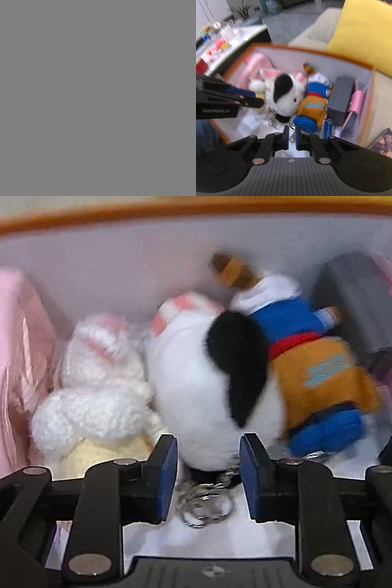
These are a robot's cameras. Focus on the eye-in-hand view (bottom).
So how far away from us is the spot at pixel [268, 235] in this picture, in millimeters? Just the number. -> 213
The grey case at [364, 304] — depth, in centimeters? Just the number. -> 22.4
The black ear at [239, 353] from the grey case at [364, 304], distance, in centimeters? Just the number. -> 9.9
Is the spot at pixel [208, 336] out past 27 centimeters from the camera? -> No.
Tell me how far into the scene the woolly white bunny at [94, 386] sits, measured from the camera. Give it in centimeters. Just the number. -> 18.8
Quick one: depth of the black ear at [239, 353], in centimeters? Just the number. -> 17.9
